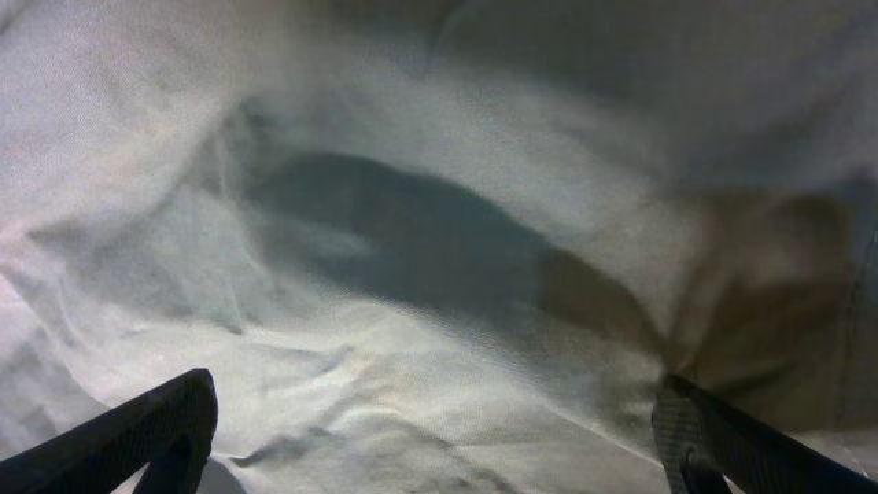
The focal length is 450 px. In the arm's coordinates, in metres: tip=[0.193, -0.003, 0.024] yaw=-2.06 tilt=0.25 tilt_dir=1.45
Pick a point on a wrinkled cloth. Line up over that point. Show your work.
Wrinkled cloth: pixel (441, 212)
Spot straight below the gripper: (460, 323)
Offset right in the image ≈ -0.008 m
Offset up in the image ≈ 0.028 m
Image right, in the arm's axes = (cos(yaw), sin(yaw)) = (cos(-2.06), sin(-2.06)) = (-0.470, -0.883)
Image up, in the arm's axes = (-sin(yaw), cos(yaw)) = (0.883, -0.470)
Move = offset right * image right + offset up * image up = -0.008 * (-0.470, -0.883) + 0.028 * (0.883, -0.470) = (0.028, -0.006) m
Goal = tip + move = (0.193, -0.003) + (0.028, -0.006) = (0.221, -0.009) m
Length of the move = sqrt(0.028^2 + (-0.006)^2) = 0.029 m
Already lined up (within 0.02 m)? 0.029 >= 0.02, so no
